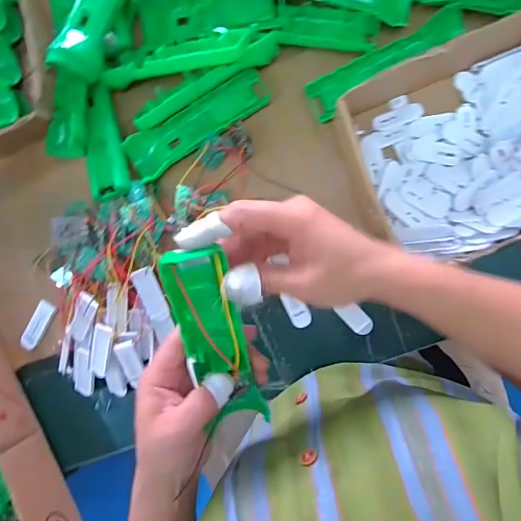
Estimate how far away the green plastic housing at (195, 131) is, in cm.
43.4
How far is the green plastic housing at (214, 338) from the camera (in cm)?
28.5
